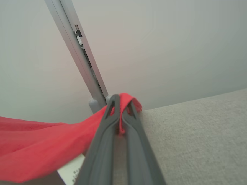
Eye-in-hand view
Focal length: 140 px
Operator: At what distance from the camera does the point at (9, 60) appear, in cm?
Robot: 43.6 cm
Operator: Please tell me whether the point at (66, 88) or the pale wall at (167, 49) is farther from the camera.
Robot: the point at (66, 88)
Operator: I'm trying to figure out if the point at (51, 13) or the point at (240, 159) is closer to the camera. Which?
Robot: the point at (240, 159)
